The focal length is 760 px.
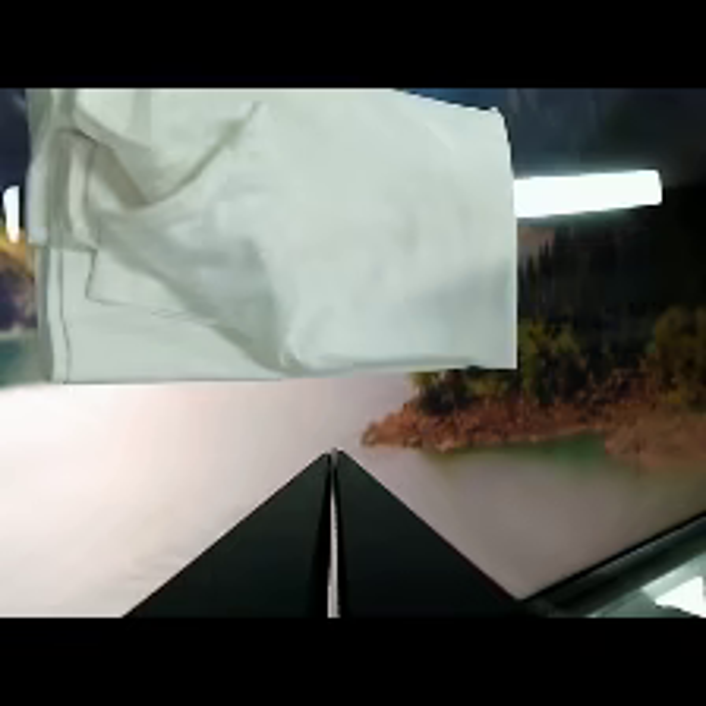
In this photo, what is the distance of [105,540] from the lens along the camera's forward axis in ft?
1.472

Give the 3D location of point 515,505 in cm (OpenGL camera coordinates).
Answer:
(15.4, -11.7, -62.6)

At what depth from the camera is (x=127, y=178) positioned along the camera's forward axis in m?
0.409

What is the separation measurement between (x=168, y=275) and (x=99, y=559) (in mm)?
172

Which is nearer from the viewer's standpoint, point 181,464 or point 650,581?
point 181,464

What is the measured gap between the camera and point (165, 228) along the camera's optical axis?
410 millimetres

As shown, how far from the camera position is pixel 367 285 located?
0.500 m

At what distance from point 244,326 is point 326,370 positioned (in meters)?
0.066

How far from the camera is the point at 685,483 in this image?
75.9cm

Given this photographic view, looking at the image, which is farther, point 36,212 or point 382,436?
point 382,436

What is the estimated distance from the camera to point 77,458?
17.33 inches

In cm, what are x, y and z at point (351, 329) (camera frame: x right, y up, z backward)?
(1.5, 2.3, -49.7)

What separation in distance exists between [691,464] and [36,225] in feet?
2.159

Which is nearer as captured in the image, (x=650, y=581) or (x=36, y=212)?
(x=36, y=212)

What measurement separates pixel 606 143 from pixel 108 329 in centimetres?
50.2

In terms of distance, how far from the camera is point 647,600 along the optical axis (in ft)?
2.311

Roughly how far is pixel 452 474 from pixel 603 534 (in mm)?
193

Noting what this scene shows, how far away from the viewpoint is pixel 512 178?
0.571 metres

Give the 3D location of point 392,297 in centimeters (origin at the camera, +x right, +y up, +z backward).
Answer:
(4.3, 4.5, -51.2)

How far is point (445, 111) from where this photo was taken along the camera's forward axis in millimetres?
540

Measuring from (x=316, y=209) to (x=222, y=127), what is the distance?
0.077 m
